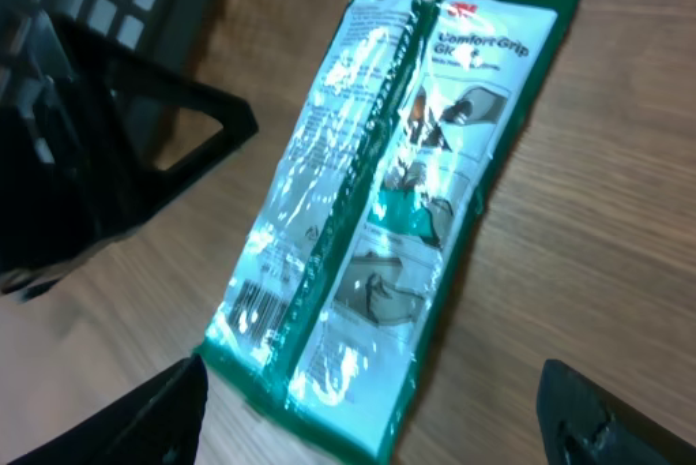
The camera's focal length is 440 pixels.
jaw tip to the package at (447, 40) distance	19.7 centimetres
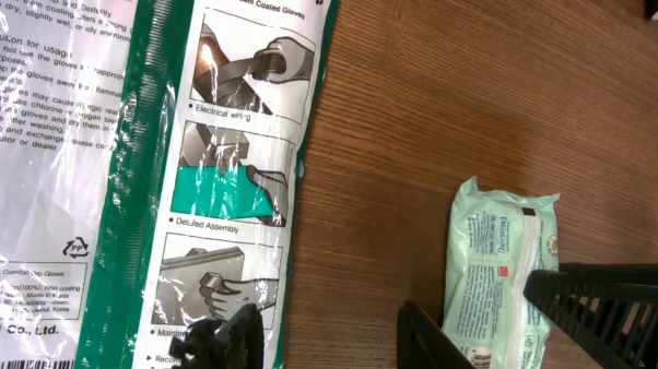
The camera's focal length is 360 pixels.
jaw tip to the package at (226, 69) distance	11.2 centimetres
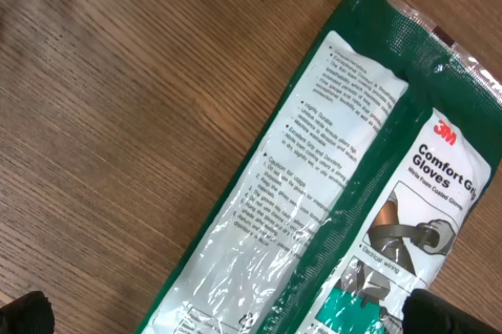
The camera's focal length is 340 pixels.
jaw tip to the package distance	11.5 centimetres
